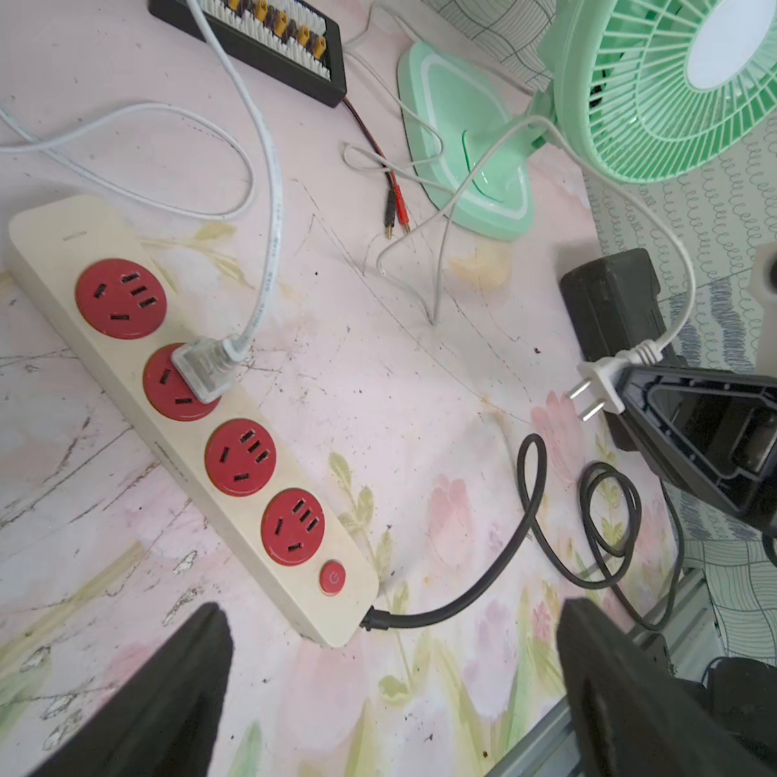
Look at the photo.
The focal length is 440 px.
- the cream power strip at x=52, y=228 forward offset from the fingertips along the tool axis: 14 centimeters
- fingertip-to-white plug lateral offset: left by 9 centimeters
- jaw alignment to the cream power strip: left by 15 centimeters, up by 6 centimeters
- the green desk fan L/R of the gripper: right
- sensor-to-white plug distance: 20 centimeters
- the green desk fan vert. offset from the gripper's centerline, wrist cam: up by 13 centimeters
